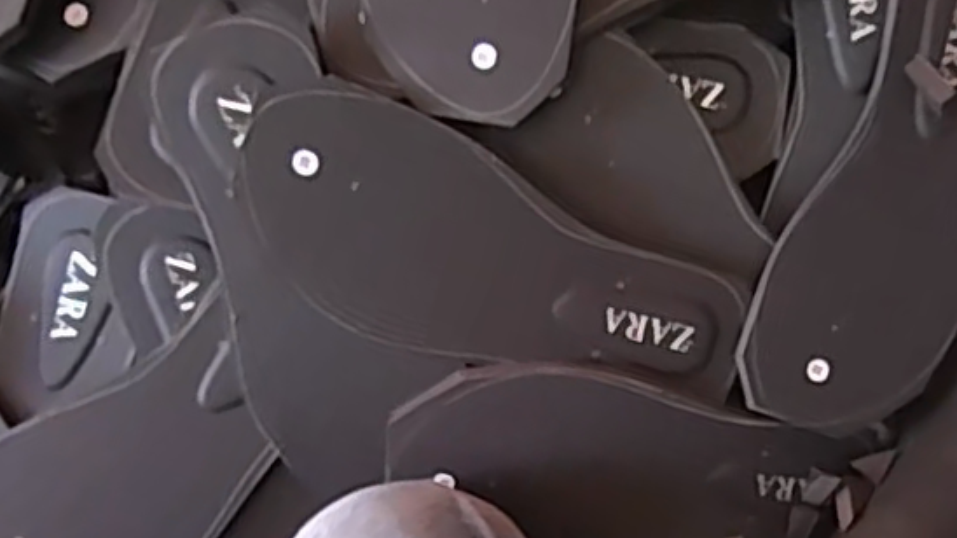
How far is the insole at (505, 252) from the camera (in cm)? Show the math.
Opposite edges: (239, 156), (732, 377)
Physical size: about 25.5 cm
Size in pixels = sqrt((732 - 239)^2 + (377 - 156)^2) = 540 px
Focal length: about 990 px
Distance = focal length * physical size / size in pixels = 990 * 25.5 / 540 = 46.8 cm
